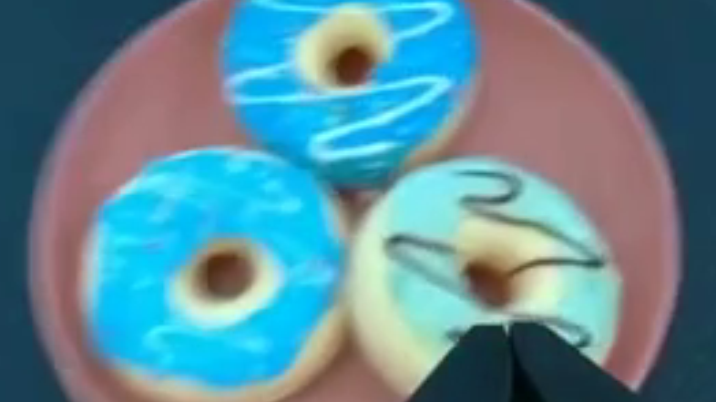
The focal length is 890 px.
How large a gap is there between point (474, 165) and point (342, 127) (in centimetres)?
4.4

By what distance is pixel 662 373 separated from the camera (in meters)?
0.281

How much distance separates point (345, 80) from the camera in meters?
0.299

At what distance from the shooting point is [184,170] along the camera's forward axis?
27.4 centimetres

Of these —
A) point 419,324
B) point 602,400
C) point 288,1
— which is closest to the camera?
point 602,400

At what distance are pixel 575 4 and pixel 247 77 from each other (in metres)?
0.141

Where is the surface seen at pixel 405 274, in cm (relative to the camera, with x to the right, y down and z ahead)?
(1.4, 2.1, 25.6)

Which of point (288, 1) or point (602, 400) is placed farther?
point (288, 1)

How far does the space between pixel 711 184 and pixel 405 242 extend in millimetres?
126

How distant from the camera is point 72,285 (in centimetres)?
27.5

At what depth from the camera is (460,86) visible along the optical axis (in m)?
0.288

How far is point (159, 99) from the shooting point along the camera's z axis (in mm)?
306

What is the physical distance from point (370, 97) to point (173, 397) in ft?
0.362

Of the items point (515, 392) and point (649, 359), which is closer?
point (515, 392)

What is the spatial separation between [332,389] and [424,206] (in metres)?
0.063

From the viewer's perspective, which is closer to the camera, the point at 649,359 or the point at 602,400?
the point at 602,400

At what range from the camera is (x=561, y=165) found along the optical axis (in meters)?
0.302

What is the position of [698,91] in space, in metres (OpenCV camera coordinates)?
(0.131, -0.042, 0.330)

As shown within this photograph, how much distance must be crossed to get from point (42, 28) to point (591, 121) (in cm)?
21.2

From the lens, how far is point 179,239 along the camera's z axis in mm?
267

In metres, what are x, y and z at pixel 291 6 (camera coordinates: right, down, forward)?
(-0.021, -0.064, 0.296)

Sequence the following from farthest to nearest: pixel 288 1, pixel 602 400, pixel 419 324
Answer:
pixel 288 1, pixel 419 324, pixel 602 400

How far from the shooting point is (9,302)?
0.990ft
